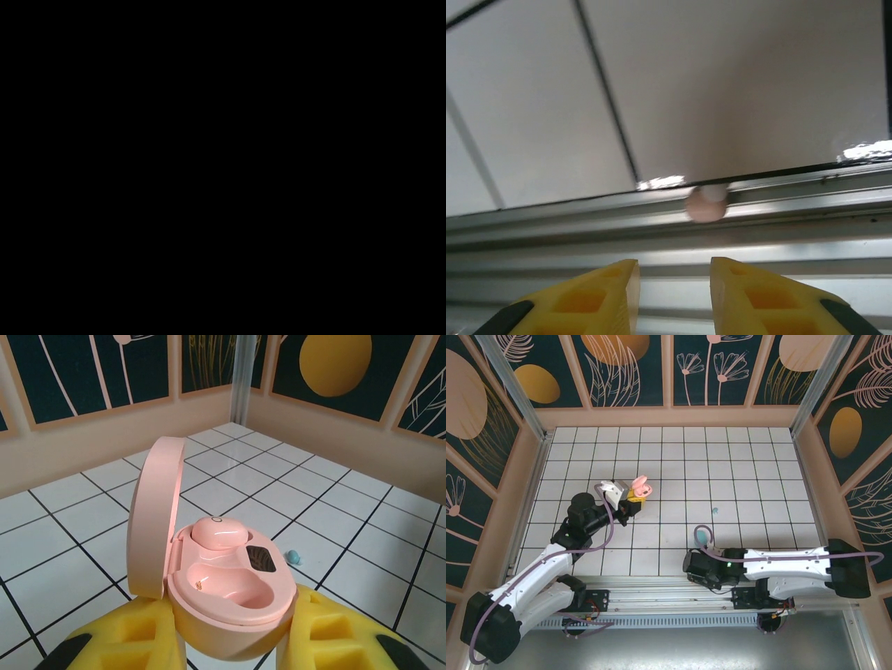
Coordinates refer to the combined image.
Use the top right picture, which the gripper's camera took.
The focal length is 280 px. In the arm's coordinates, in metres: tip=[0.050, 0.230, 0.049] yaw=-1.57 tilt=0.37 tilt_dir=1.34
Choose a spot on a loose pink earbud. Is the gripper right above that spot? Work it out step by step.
Loose pink earbud: at (707, 203)
Spot straight below the gripper: (705, 212)
Error right in the image: about 0.001 m
Error up in the image: about 0.004 m
Image right, in the arm's axes = (cos(yaw), sin(yaw)) = (cos(-1.57), sin(-1.57)) = (0.001, -1.000)
Image up, in the arm's axes = (-sin(yaw), cos(yaw)) = (1.000, 0.001)
Move = error right * image right + error up * image up = 0.001 * (0.001, -1.000) + 0.004 * (1.000, 0.001) = (0.004, -0.001) m
Goal = tip + move = (0.050, 0.230) + (0.004, -0.001) = (0.054, 0.229) m
Length of the move = sqrt(0.004^2 + (-0.001)^2) = 0.004 m
Lined up (within 0.02 m)? 0.004 < 0.02, so yes
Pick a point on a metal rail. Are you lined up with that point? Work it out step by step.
Metal rail: at (551, 231)
Spot straight below the gripper: (705, 212)
Error right in the image: about -0.105 m
Error up in the image: about -0.037 m
Image right, in the arm's axes = (cos(yaw), sin(yaw)) = (cos(-1.57), sin(-1.57)) = (0.001, -1.000)
Image up, in the arm's axes = (-sin(yaw), cos(yaw)) = (1.000, 0.001)
Move = error right * image right + error up * image up = -0.105 * (0.001, -1.000) + (-0.037) * (1.000, 0.001) = (-0.037, 0.105) m
Goal = tip + move = (0.050, 0.230) + (-0.037, 0.105) = (0.013, 0.335) m
Length of the move = sqrt((-0.037)^2 + 0.105^2) = 0.111 m
Lined up (within 0.02 m)? 0.111 >= 0.02, so no
